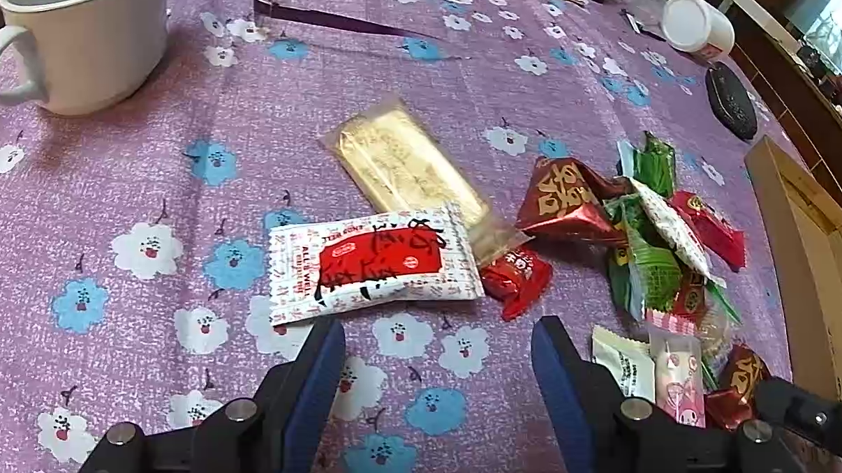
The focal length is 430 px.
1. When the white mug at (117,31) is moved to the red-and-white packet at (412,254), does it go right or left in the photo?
right
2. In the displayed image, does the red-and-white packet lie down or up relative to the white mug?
down
